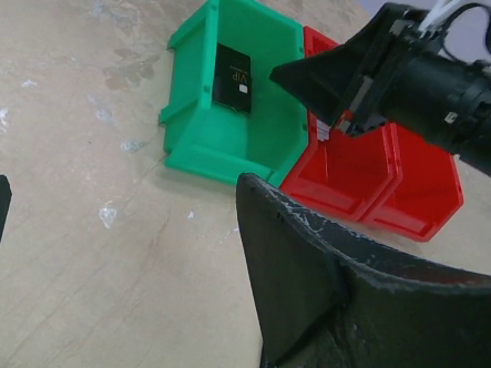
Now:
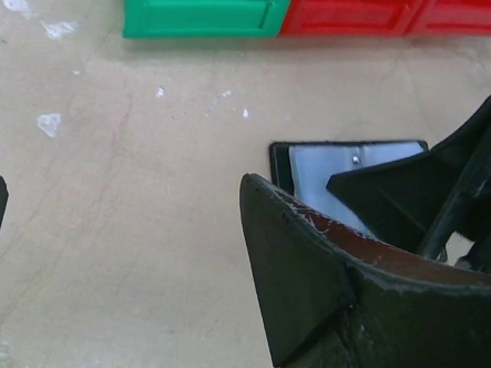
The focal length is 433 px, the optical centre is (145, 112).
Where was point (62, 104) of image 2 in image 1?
[120, 204]
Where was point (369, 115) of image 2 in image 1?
hidden
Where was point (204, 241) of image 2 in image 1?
[202, 349]
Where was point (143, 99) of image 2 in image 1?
[178, 216]
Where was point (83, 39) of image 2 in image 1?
[145, 157]
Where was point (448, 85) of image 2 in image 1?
hidden
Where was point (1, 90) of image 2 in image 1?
[79, 179]
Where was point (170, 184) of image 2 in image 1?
[185, 292]
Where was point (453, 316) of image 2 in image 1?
on the gripper
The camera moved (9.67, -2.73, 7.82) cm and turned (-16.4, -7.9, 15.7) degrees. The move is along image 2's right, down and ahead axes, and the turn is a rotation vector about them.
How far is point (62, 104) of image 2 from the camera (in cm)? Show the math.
In image 1: (120, 204)
Lens distortion: small
Corrected for the turn = (120, 204) rotated by (16.4, 7.9, -15.7) degrees = (188, 75)
Shift in x = 188 − 62 = 126 px
Pixels from centre = 188 − 145 = 43 px
Depth = (focal length × move right − pixels from centre × move ahead) / shift = (433 × 9.67 − 43 × 7.82) / 126 = (4187.11 − 336.26) / 126 = 3850.85 / 126 = 30.6 cm
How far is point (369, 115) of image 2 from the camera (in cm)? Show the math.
In image 1: hidden, so can't triangulate
Estimated depth ≈ 37.2 cm
